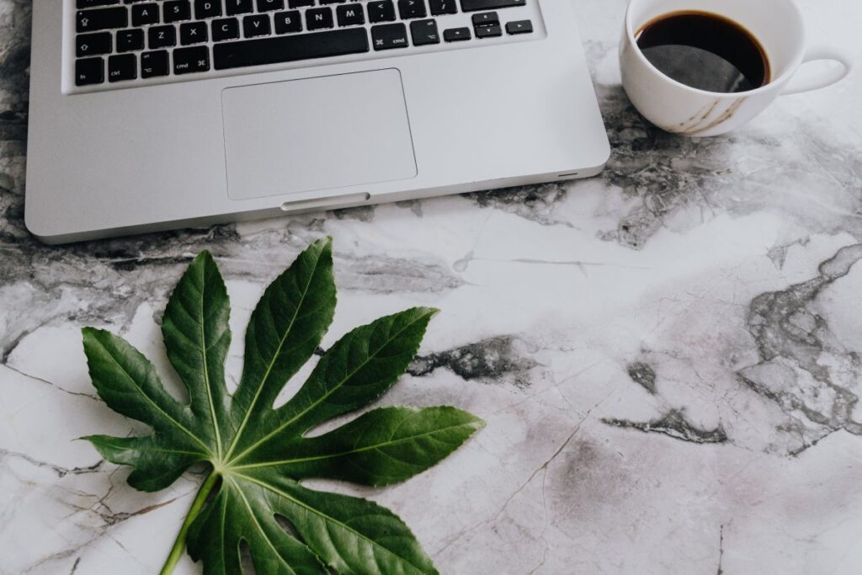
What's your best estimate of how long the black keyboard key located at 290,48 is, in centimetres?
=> 9.1
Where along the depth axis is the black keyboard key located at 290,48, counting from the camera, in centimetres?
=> 64.5
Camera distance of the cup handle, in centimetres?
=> 62.6
